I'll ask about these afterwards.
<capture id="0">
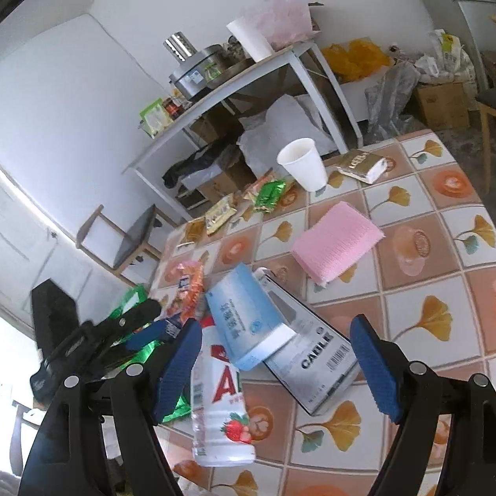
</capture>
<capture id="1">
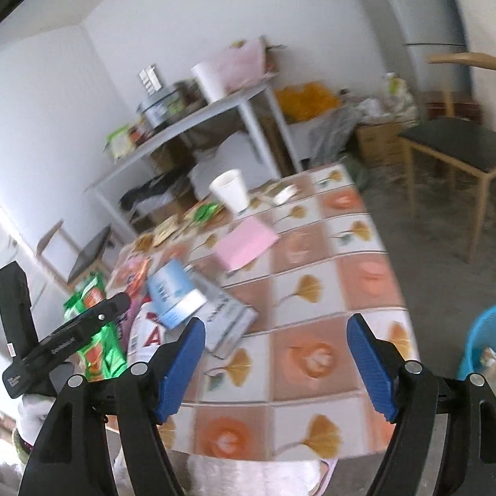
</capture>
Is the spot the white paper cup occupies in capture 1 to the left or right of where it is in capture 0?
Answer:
Left
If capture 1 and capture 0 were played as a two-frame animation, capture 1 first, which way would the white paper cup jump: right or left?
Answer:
Right
